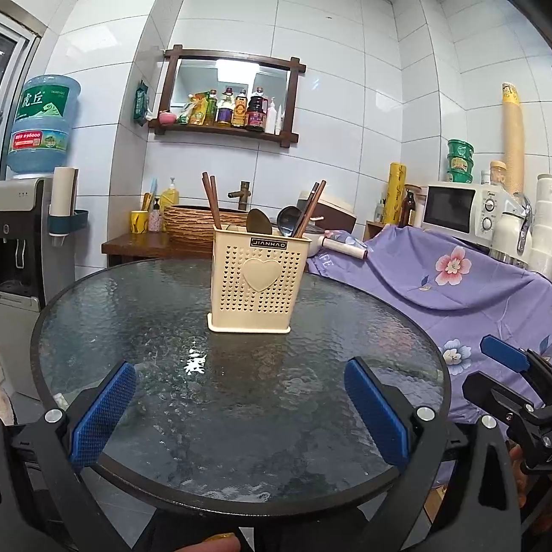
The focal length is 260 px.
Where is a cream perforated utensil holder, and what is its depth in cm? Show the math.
Pixel: (256, 287)
Edges: (211, 279), (299, 286)
Size in the image = √((299 − 211)² + (286 − 279)²) = 88 px
Physical size ≈ 13.3 cm
Depth = focal length × physical size / size in the image = 260 × 13.3 / 88 = 39.3 cm
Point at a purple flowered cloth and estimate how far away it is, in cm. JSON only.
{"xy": [454, 276], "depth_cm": 68.3}
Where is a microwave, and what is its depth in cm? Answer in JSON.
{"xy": [458, 208], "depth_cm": 76.9}
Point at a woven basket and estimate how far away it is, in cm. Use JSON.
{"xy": [199, 221], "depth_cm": 92.0}
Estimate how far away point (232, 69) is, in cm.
106.4
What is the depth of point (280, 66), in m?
1.034
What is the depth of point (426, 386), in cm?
29.4
